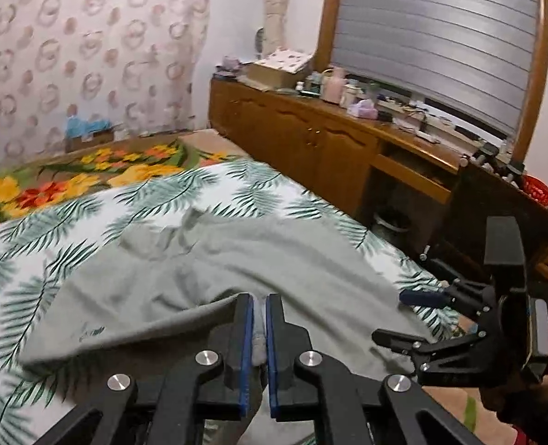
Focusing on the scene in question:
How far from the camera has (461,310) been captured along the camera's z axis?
0.222 meters

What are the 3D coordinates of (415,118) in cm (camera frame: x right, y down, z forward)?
(77.6, -57.2, 136.1)

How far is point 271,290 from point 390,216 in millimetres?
1446

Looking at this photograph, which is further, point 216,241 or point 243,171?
point 243,171

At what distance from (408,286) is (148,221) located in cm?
33.7

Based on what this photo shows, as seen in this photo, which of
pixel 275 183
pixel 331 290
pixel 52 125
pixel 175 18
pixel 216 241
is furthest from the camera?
pixel 175 18

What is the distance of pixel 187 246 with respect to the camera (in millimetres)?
310

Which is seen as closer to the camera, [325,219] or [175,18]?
[325,219]

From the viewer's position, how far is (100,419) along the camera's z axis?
1.95 inches

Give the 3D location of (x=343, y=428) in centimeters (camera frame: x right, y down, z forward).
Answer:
(1.6, 4.6, 5.1)

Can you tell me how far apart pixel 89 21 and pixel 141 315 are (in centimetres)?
194.7

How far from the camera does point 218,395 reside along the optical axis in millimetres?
65

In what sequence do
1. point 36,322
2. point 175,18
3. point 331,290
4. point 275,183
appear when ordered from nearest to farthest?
1. point 36,322
2. point 331,290
3. point 275,183
4. point 175,18

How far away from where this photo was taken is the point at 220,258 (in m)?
0.300

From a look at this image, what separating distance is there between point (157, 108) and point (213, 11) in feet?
2.824

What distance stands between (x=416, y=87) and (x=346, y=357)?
5.377 ft

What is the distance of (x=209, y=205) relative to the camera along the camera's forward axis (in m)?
0.397

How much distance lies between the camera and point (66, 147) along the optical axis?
58.24 inches

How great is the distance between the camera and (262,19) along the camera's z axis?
1924mm

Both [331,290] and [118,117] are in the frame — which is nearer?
[331,290]

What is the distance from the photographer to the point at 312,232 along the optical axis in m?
0.380

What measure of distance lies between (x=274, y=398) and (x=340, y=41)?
80.44 inches

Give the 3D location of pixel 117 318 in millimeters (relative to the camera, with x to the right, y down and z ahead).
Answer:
(-134, 82, 209)
